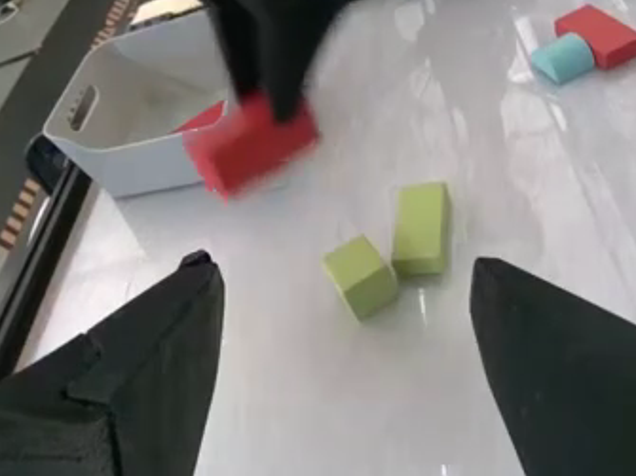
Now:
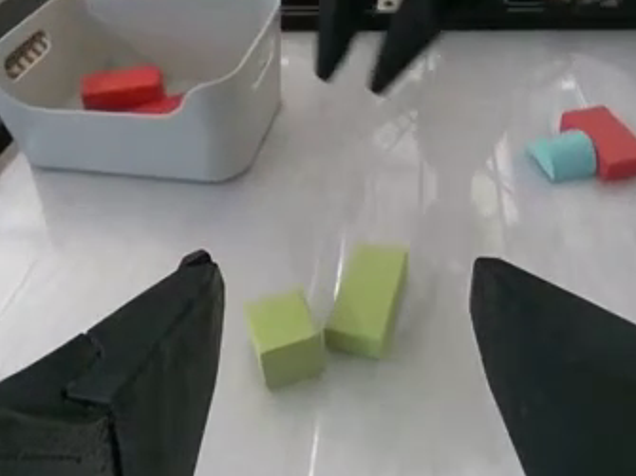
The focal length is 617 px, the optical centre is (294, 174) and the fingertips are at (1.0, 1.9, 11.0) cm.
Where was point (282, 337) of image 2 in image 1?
[356, 276]
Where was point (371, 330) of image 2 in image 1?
[429, 253]
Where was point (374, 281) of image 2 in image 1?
[422, 215]
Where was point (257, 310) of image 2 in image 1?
[332, 259]
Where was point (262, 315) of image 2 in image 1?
[338, 262]
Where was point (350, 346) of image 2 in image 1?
[414, 268]
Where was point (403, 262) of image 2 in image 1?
[444, 193]
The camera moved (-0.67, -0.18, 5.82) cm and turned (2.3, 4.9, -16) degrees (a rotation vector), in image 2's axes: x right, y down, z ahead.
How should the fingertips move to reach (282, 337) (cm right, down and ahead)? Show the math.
In image 1: (356, 276)
Lens distortion: small
Corrected for the turn = (356, 276) rotated by (-2.3, -4.9, 16) degrees = (270, 307)
Disparity in y = 307 − 337 = -30 px
Pixels from centre = 307 − 174 = 133 px
Depth = (focal length × move down − pixels from centre × move ahead) / disparity = (617 × (-0.18) − 133 × 5.82) / (-30) = (-111.06 − 774.06) / (-30) = -885.12 / (-30) = 29.5 cm
Right of the camera = (x − centre x) × depth / focal length = (282 − 294) × 29.5 / 617 = -0.6 cm
Down from the camera = (y − centre y) × depth / focal length = (337 − 174) × 29.5 / 617 = 7.8 cm
Offset = (right, down, depth) − fingertips = (-0.6, 7.8, 29.5) − (1.0, 1.9, 11.0) = (-1.6, 5.9, 18.5) cm
Between the fingers? no
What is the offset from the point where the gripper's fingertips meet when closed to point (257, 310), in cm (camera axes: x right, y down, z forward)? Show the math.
In image 1: (332, 259)
Lens distortion: small
Corrected for the turn = (332, 259) rotated by (-2.3, -4.9, 16) degrees = (251, 284)
Disparity in y = 284 − 310 = -26 px
Pixels from centre = 284 − 174 = 110 px
Depth = (focal length × move down − pixels from centre × move ahead) / disparity = (617 × (-0.18) − 110 × 5.82) / (-26) = (-111.06 − 640.2) / (-26) = -751.26 / (-26) = 28.9 cm
Right of the camera = (x − centre x) × depth / focal length = (257 − 294) × 28.9 / 617 = -1.7 cm
Down from the camera = (y − centre y) × depth / focal length = (310 − 174) × 28.9 / 617 = 6.4 cm
Offset = (right, down, depth) − fingertips = (-1.7, 6.4, 28.9) − (1.0, 1.9, 11.0) = (-2.7, 4.5, 17.9) cm
Between the fingers? no
